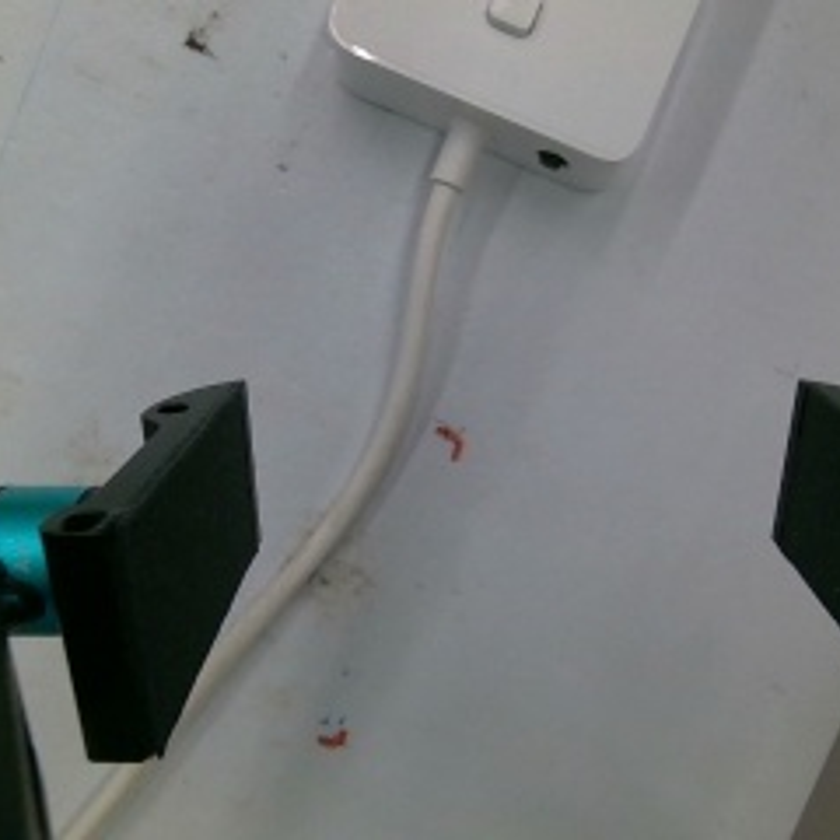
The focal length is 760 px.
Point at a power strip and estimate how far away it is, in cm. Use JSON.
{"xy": [551, 68], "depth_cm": 19.2}
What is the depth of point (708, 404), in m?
0.227
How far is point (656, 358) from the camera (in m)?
0.226
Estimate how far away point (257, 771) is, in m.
0.228
